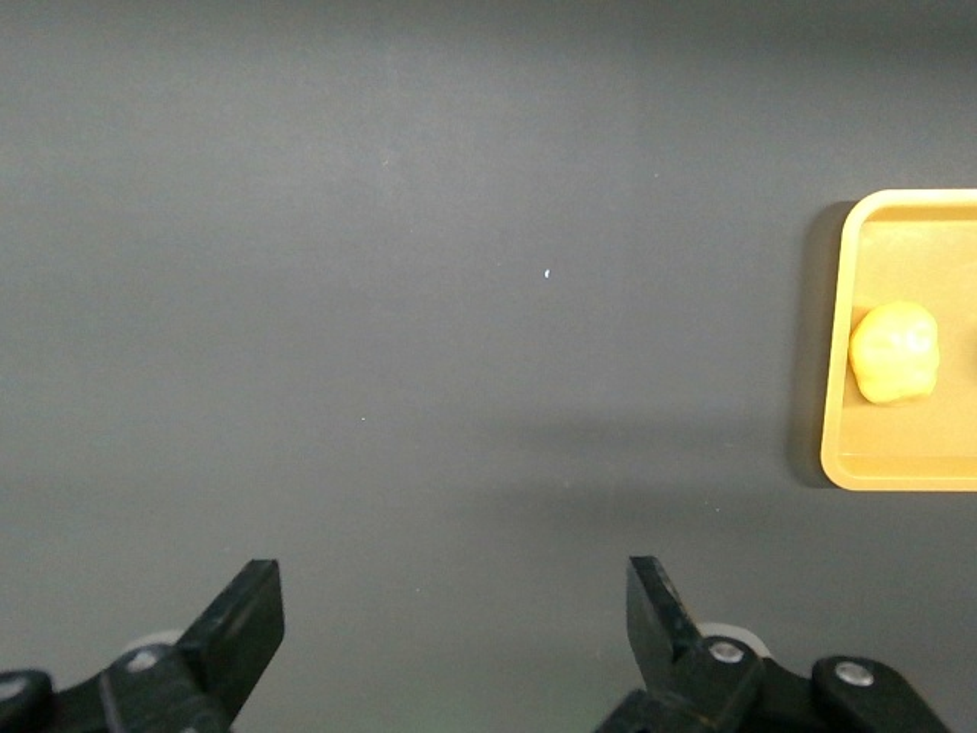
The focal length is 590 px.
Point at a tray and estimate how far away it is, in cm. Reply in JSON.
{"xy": [907, 240], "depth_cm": 51.8}
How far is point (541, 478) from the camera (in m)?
0.569
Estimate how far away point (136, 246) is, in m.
0.540
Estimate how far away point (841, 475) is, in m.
0.532
